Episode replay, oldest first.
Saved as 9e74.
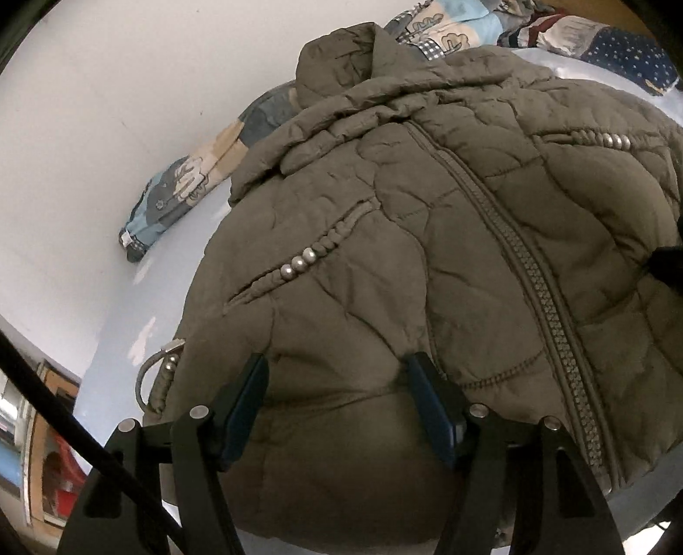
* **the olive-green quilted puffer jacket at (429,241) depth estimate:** 12.9cm
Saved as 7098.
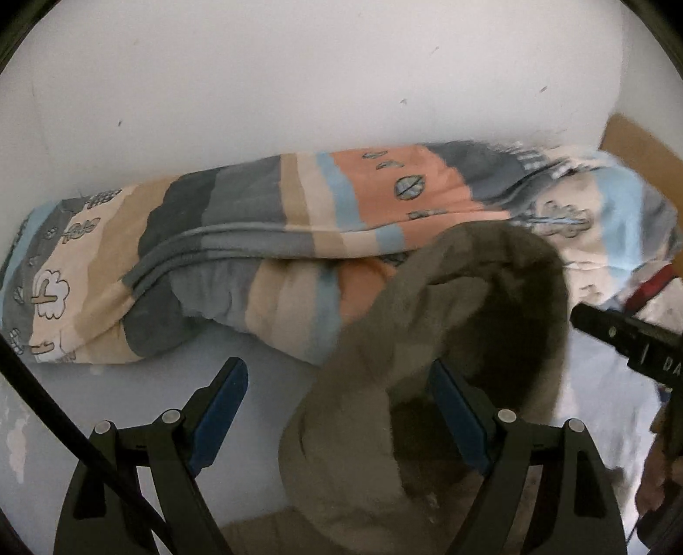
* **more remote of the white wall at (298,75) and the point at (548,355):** the white wall at (298,75)
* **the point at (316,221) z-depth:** 30.9cm
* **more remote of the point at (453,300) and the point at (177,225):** the point at (177,225)
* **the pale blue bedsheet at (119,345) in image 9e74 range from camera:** 39.8cm
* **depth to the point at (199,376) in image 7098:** 29.6cm
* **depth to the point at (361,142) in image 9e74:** 24.5cm
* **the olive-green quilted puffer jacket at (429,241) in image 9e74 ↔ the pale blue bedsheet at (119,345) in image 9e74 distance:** 59.0cm
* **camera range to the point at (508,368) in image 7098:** 18.9cm
